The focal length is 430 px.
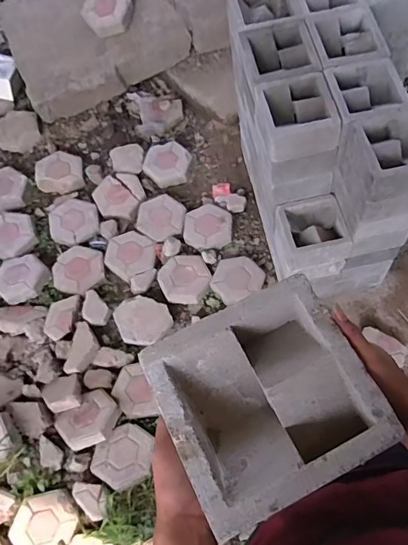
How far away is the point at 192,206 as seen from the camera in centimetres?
193.7

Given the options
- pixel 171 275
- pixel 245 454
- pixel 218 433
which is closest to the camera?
pixel 245 454

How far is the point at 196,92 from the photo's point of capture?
6.991ft

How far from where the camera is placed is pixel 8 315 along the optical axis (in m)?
1.77

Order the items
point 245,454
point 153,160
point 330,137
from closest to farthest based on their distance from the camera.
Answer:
point 245,454
point 330,137
point 153,160

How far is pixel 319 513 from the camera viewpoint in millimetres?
438

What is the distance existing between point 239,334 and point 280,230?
38.48 inches

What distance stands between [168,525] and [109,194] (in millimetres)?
1722

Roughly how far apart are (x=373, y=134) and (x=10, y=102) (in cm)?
178.5

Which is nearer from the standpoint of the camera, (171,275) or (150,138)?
(171,275)

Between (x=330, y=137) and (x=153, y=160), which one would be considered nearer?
(x=330, y=137)

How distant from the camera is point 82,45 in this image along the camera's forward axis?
2098 mm

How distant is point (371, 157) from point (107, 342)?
3.778 feet

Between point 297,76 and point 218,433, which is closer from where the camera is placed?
point 218,433

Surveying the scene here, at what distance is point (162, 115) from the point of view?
2167 mm

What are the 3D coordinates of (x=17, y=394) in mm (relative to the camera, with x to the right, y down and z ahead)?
(-652, 444, 1590)

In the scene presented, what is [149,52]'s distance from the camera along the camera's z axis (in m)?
2.04

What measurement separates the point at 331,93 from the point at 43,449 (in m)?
1.43

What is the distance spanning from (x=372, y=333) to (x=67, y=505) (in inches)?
46.58

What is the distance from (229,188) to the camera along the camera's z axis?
6.396ft

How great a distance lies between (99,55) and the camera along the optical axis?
2.09 meters

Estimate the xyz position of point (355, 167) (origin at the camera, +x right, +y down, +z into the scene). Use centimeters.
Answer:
(42.5, -28.6, 118.1)

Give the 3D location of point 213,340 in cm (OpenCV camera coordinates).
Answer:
(1.2, 7.2, 44.4)
